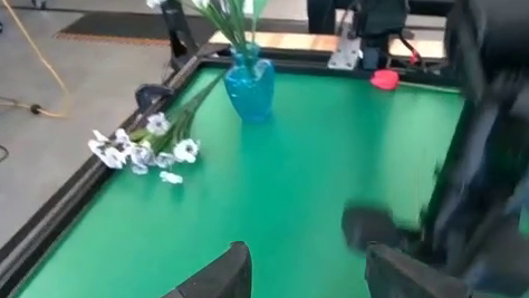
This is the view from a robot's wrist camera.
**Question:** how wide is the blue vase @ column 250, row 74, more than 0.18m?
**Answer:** No.

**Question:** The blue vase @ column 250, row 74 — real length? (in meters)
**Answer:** It's about 0.127m long.

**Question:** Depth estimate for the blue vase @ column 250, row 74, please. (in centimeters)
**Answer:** Maybe 57.3cm.

